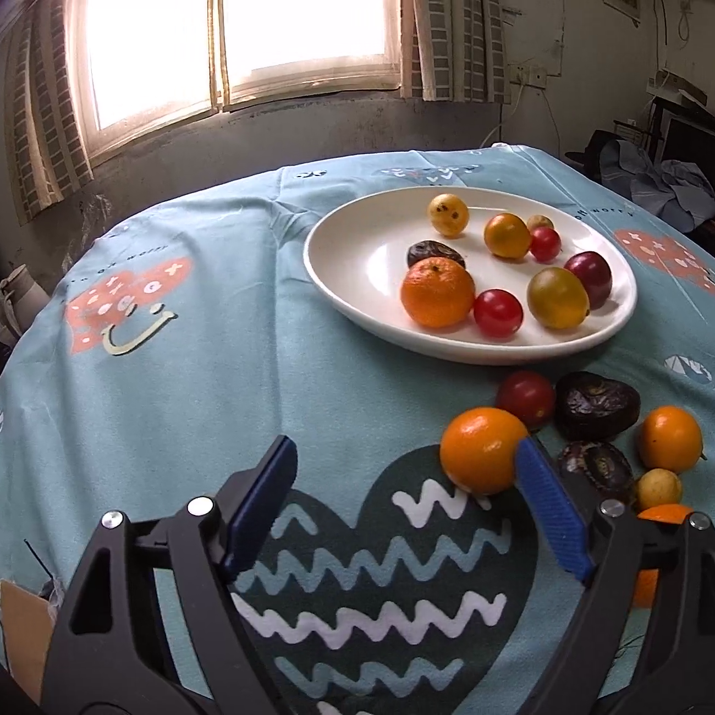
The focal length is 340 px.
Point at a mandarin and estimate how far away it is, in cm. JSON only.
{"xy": [438, 293], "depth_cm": 18.7}
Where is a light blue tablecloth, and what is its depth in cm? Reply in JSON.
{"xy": [184, 396], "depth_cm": 16.8}
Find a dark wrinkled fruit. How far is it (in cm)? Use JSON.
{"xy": [597, 405], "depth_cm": 14.0}
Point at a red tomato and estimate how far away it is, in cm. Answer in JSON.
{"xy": [525, 396], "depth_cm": 14.9}
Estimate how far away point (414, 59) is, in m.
0.682
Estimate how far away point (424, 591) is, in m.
0.108
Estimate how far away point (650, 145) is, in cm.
98.6
